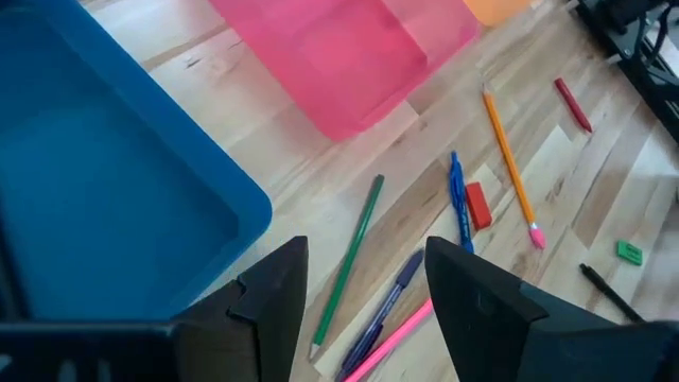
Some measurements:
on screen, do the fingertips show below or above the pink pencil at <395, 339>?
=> Above
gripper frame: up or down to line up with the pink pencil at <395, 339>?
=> Down
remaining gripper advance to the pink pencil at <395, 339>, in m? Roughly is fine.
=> 0.14 metres
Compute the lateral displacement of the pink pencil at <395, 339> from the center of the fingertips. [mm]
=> Right 36 millimetres
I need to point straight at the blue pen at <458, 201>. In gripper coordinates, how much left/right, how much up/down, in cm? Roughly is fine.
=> Right 11 centimetres, then down 7 centimetres
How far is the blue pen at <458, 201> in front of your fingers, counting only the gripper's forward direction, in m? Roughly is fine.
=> 0.24 metres
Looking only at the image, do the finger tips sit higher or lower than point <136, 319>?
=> Higher
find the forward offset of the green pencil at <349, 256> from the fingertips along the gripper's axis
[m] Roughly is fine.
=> 0.17 metres
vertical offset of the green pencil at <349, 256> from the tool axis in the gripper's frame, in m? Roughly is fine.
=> Down 0.10 metres
